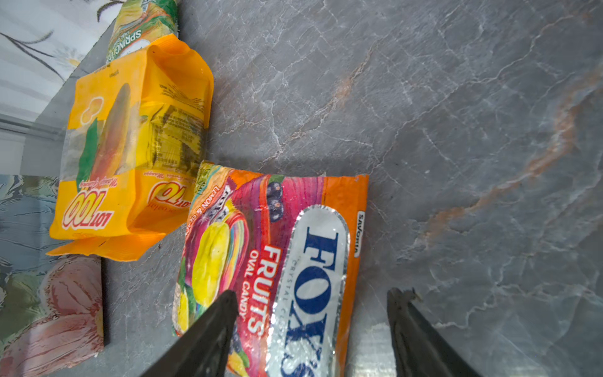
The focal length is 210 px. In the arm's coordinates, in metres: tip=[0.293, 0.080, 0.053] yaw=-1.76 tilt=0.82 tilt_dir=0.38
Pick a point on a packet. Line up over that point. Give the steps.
Packet: at (273, 241)
Spot straight below the gripper: (319, 295)
Error right in the picture ≈ -0.027 m
Error up in the picture ≈ 0.023 m
Picture right, in the arm's axes = (cos(yaw), sin(yaw)) = (cos(-1.76), sin(-1.76)) = (-0.188, -0.982)
Picture up, in the arm's axes = (-sin(yaw), cos(yaw)) = (0.982, -0.188)
Move = error right * picture right + error up * picture up = -0.027 * (-0.188, -0.982) + 0.023 * (0.982, -0.188) = (0.028, 0.022) m
Goal = tip + move = (0.293, 0.080) + (0.028, 0.022) = (0.321, 0.102) m
Length of the move = sqrt(0.028^2 + 0.022^2) = 0.036 m
Already lined up (within 0.02 m)? 0.036 >= 0.02, so no
